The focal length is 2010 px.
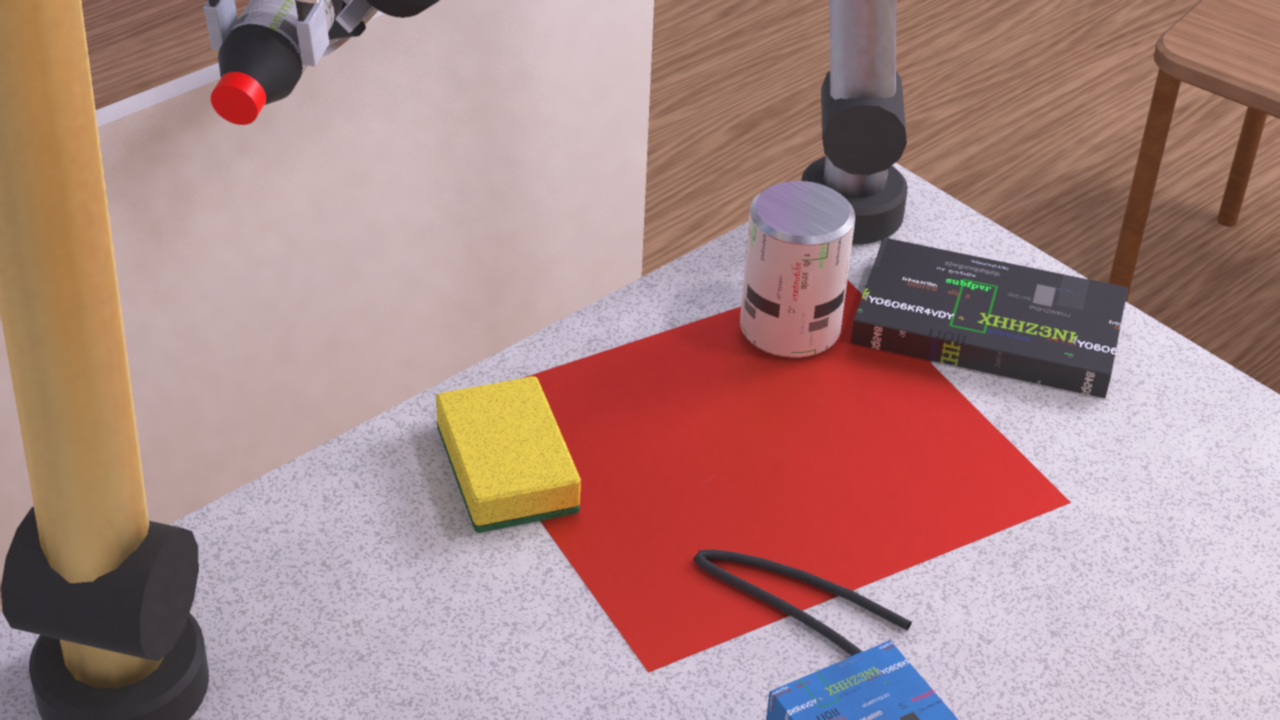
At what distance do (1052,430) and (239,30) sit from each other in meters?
0.617

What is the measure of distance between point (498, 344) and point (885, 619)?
74.8 cm

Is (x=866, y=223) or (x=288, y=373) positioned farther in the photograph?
(x=288, y=373)

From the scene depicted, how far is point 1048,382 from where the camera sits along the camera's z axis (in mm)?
1437

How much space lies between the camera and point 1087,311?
4.824 feet

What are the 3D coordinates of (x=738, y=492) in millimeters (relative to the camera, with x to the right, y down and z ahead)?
(66, 89, 1345)

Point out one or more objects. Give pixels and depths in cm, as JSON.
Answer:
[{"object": "bottle", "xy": [261, 59], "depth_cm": 119.8}, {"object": "sponge", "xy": [507, 454], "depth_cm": 132.1}]

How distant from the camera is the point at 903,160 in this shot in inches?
115.01

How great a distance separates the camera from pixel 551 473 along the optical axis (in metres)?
1.308

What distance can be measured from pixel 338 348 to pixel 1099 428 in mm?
696

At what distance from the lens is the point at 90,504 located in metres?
1.067

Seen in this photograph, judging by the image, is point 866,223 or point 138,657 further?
point 866,223

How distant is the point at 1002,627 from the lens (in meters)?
1.261

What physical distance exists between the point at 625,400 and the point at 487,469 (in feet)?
0.469

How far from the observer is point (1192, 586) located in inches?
50.96

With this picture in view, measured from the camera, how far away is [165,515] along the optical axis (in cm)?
173.2

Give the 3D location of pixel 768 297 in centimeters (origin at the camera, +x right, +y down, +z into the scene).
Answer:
(9.1, -4.4, 142.1)

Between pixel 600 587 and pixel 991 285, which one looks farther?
pixel 991 285
